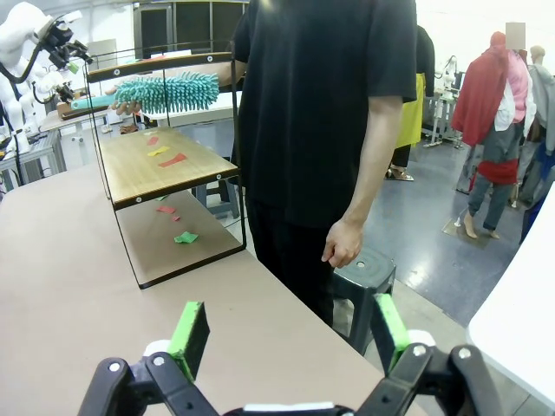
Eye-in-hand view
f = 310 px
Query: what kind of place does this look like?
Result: it looks like an indoor robotics lab or workshop.
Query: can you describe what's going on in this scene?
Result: someone in a black t-shirt is standing by a table and holding a fluffy teal duster over a small two-tier shelf with colorful scraps on it. a gripper with green-tipped fingers is in the foreground. there are robot arms off to the left and dressed mannequins in the background on the right.
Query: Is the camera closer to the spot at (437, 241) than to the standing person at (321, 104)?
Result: nope
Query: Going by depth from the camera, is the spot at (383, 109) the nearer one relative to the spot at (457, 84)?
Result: yep
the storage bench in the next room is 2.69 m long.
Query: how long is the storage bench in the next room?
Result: 2.69 m
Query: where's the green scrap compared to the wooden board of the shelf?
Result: under it, on the lower tier
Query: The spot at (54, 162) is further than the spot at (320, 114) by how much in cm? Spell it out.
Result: one hundred forty centimetres
